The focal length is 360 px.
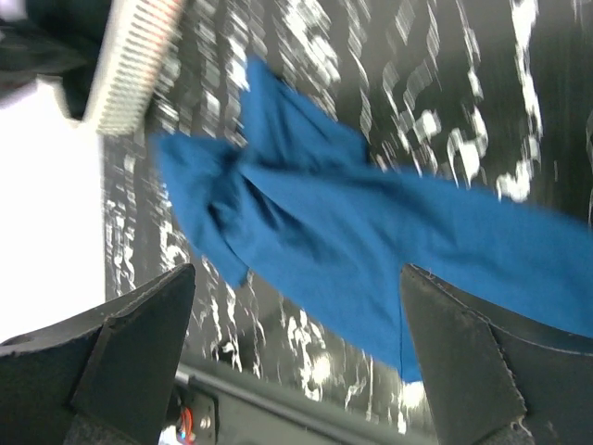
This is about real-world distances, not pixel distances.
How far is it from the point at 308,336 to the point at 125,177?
1.520ft

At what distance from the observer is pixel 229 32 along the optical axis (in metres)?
0.481

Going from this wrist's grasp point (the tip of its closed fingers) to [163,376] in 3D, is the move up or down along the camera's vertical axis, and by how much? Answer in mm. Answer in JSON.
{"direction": "down", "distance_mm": 29}

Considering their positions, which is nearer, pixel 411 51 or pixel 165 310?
pixel 165 310

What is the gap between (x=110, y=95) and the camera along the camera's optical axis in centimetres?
53.6

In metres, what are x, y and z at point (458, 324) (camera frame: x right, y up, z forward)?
(0.042, -0.026, 0.097)

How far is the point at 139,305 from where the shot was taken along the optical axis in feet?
0.331

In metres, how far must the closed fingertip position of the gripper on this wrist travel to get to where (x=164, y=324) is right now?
0.054

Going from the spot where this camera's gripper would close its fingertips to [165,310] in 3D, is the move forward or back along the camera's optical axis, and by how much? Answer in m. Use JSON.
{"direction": "back", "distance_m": 0.031}

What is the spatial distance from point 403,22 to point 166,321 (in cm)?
34.1

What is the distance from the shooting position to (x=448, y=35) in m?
0.312

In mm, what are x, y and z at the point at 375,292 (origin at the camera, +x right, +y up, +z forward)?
(72, -63, 345)

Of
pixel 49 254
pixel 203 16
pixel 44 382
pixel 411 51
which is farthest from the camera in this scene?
pixel 49 254

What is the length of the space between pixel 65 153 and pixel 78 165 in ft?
0.103

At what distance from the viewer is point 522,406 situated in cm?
6.9

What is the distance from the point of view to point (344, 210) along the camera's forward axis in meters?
0.327

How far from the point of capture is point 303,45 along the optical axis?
0.407 meters

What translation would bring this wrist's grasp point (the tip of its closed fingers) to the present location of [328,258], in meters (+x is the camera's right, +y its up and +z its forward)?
(0.030, -0.012, 0.209)

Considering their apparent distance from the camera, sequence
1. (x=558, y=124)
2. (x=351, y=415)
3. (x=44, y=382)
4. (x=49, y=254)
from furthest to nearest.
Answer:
1. (x=49, y=254)
2. (x=351, y=415)
3. (x=558, y=124)
4. (x=44, y=382)

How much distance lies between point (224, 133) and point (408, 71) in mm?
257

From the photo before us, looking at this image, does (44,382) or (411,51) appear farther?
(411,51)

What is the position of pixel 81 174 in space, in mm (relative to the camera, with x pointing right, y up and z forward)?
(-442, 104, 725)

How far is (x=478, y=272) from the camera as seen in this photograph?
0.972 feet

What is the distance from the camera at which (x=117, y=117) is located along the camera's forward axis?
1.883 feet

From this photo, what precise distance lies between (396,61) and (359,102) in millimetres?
50

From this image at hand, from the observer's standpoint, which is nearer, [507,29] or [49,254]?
[507,29]

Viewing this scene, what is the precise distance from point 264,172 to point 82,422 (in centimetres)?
30.5
